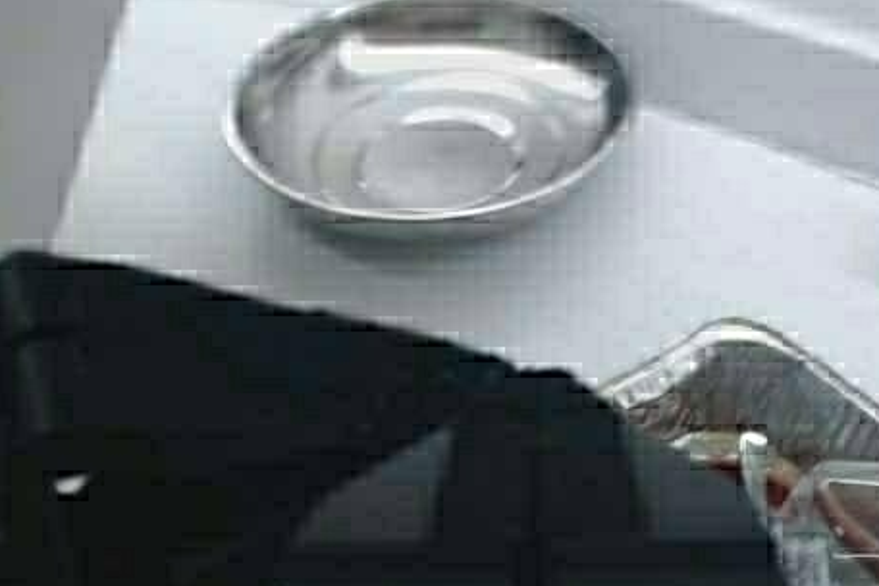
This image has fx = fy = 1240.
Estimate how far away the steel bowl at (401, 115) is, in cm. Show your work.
Actual size: about 26.1 cm
Opposite edges: (226, 115), (627, 115)
Size in the image = 627 - 226 = 401 px
Depth = focal length * actual size / size in the image = 1240 * 26.1 / 401 = 80.7 cm
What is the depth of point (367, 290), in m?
0.759
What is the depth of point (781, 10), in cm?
77.9
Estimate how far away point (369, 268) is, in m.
0.771
